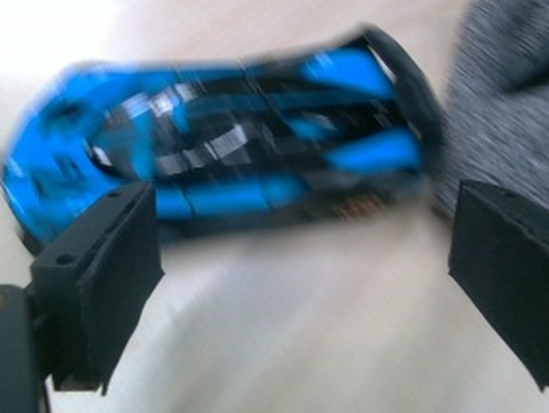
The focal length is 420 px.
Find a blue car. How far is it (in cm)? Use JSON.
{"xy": [287, 139], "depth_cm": 13.7}
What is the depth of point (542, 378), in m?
0.07
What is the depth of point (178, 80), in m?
0.15
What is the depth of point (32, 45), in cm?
19.0
